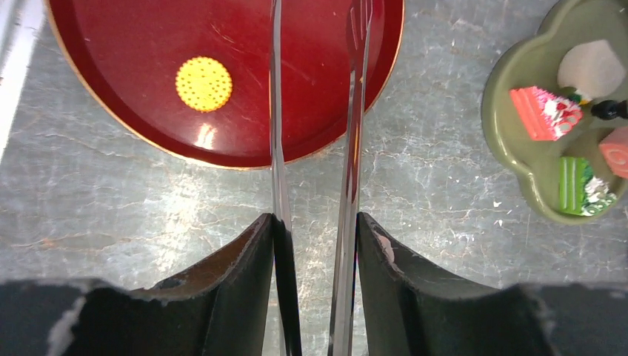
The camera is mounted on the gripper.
Compared with the jaws, is the pink cake seen at 550,114 on the left or the right?
right
Estimate how much forward motion is left before the fingertips draw level with the pink cake seen at 550,114.
around 7.5 inches
